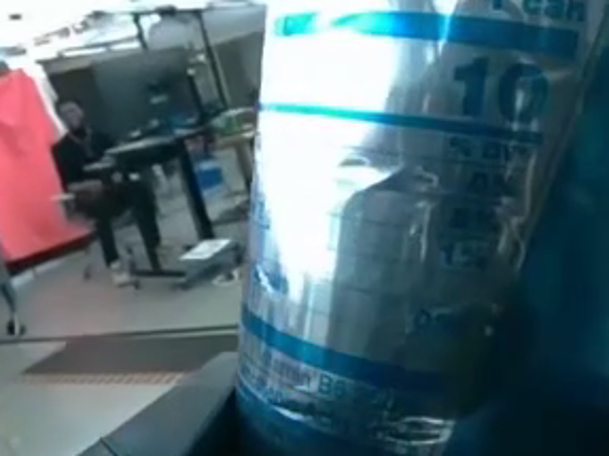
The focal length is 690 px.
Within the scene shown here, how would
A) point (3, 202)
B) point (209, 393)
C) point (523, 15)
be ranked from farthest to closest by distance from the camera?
1. point (3, 202)
2. point (209, 393)
3. point (523, 15)

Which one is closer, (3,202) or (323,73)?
(323,73)

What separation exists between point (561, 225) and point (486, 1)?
23mm

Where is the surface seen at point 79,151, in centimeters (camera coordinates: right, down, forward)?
(-147.1, -49.7, 464.5)

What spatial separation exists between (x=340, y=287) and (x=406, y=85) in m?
0.022

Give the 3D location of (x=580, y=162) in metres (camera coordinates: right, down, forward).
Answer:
(0.027, -0.007, 0.067)

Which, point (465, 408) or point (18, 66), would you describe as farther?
point (18, 66)

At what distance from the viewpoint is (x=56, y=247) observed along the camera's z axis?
5281 millimetres

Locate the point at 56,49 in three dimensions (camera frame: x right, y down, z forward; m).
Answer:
(-1.812, -1.303, 5.222)

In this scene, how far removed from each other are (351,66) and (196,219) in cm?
500.2

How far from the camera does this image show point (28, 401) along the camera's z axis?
10.718 ft

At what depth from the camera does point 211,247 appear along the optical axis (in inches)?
188.81

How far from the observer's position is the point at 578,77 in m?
0.066

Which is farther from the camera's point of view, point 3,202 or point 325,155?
point 3,202

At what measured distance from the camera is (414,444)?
71 mm

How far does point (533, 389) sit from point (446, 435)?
1.0cm

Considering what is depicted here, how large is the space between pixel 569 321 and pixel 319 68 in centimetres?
3.7

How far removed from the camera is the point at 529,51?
0.065m

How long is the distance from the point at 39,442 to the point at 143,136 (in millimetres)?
2243

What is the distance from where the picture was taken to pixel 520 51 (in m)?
0.065

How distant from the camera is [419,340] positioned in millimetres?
70

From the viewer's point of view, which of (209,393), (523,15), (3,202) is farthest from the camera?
(3,202)

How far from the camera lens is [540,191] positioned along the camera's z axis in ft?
0.221
